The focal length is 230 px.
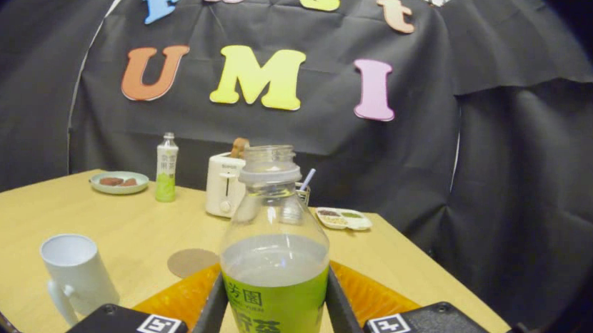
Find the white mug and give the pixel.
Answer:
(76, 274)

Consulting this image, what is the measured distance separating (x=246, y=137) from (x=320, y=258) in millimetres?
746

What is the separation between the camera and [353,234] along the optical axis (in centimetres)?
54.8

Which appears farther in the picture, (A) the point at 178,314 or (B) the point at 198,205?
(B) the point at 198,205

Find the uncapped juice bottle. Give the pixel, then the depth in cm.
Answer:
(276, 267), 9.8 cm

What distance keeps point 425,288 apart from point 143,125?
3.410ft

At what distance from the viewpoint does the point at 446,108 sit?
839 mm

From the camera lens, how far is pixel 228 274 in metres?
0.101

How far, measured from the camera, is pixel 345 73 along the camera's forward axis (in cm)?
82.9

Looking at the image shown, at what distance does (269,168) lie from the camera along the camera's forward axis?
11.0 cm

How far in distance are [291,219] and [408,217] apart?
92.4 centimetres

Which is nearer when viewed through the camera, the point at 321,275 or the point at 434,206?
the point at 321,275

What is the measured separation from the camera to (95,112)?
2.261 feet

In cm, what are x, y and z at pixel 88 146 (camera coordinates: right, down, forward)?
(-91.5, -11.2, 69.7)

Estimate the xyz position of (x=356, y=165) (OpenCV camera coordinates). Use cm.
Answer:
(22.5, -0.7, 84.8)

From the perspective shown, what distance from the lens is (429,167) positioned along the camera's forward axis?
0.856m

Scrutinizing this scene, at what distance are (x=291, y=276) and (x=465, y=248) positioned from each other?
3.178 feet

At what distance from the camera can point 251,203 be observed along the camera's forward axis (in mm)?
114

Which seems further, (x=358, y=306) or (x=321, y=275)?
(x=321, y=275)
